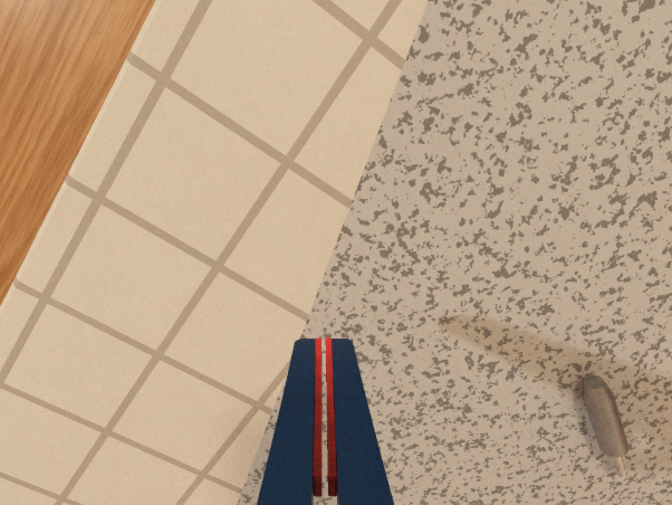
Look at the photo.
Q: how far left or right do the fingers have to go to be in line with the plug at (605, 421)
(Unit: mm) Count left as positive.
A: -110
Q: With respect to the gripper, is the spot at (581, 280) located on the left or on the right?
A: right
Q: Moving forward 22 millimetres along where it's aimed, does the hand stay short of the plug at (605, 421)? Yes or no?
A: yes
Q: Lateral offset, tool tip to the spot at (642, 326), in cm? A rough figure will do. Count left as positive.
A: -12
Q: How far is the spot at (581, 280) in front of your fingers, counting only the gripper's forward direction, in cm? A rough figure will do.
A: 5
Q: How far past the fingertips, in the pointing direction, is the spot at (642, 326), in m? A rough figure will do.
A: 0.05
